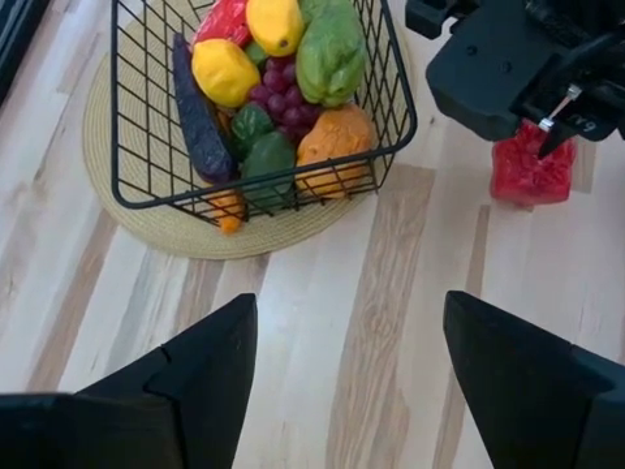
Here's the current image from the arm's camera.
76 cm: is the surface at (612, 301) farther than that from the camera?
No.

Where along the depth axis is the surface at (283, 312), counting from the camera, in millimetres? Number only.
386

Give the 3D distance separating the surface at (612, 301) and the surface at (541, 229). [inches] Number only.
3.0

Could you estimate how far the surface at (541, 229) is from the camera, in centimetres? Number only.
36.1

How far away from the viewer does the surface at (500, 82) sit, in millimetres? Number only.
207

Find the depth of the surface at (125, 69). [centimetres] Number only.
50.0

